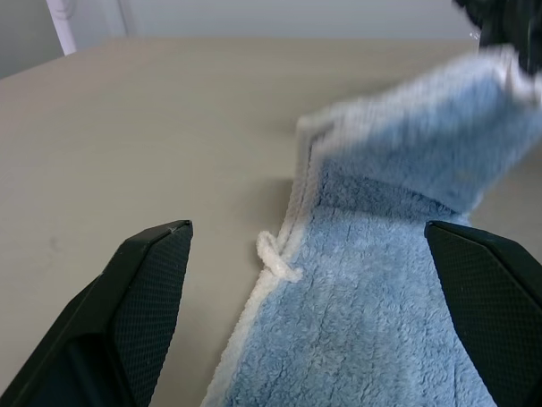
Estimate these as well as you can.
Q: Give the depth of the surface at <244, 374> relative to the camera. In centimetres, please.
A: 14 cm.
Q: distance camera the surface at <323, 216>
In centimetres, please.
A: 21 cm.
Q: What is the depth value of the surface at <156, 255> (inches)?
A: 3 in.
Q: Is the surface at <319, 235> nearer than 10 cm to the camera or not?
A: Nope.
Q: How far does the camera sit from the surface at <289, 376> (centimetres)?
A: 14 cm.
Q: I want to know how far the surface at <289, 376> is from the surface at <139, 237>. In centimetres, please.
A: 9 cm.
